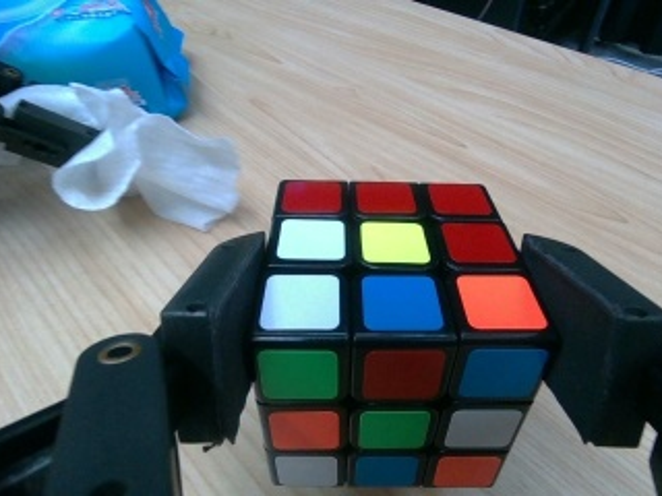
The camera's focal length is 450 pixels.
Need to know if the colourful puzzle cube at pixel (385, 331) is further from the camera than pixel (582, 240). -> No
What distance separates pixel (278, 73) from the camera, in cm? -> 35.3 centimetres
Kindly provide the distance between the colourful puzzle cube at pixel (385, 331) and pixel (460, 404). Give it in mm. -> 23 millimetres
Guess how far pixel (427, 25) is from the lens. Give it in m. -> 0.420 metres
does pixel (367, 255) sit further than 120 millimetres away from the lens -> No
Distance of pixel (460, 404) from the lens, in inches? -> 3.1 inches
